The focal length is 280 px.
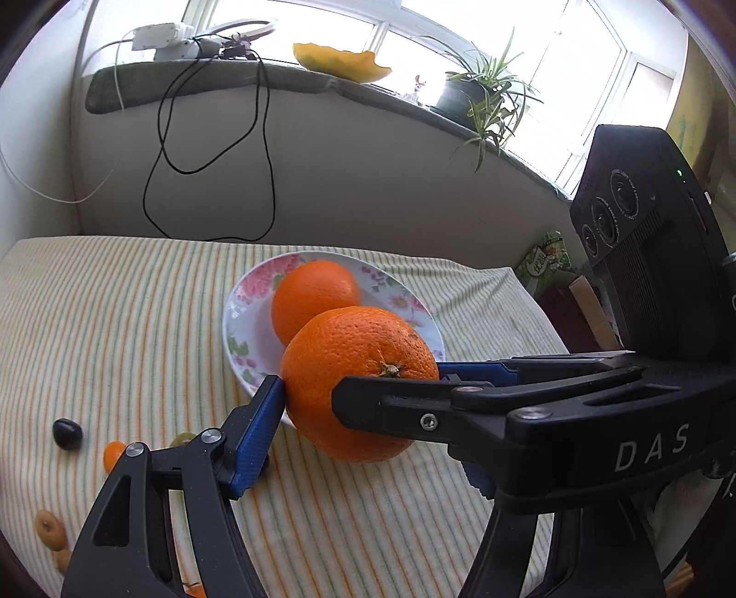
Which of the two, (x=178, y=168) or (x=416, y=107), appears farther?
(x=416, y=107)

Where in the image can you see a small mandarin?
(113,453)

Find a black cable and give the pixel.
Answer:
[161,152]

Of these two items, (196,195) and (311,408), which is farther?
(196,195)

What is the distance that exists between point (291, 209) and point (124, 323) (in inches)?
15.14

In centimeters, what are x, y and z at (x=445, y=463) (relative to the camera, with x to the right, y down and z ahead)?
(6.3, 12.2, 18.7)

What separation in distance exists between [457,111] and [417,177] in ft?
0.57

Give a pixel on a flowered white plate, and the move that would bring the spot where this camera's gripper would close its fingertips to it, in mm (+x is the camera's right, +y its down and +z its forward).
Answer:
(239,331), offset (-84, -16, 50)

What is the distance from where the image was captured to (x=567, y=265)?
0.71 metres

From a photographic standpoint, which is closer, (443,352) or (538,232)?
(443,352)

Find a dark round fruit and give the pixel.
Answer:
(68, 433)

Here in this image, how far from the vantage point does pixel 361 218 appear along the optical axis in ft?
1.82

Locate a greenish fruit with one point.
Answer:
(184, 439)

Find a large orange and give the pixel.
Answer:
(335, 353)

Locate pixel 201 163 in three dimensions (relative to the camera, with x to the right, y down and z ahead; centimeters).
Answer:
(-26.4, -23.1, 36.6)

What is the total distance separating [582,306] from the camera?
2.140 feet

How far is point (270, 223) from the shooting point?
50.0 centimetres

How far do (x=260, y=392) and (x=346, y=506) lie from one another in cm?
10.9

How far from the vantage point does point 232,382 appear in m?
0.18

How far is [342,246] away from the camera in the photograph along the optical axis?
59.6 cm

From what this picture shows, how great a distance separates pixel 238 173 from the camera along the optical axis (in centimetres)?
40.5

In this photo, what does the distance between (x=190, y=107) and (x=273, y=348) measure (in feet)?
1.29

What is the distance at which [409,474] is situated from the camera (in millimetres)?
173
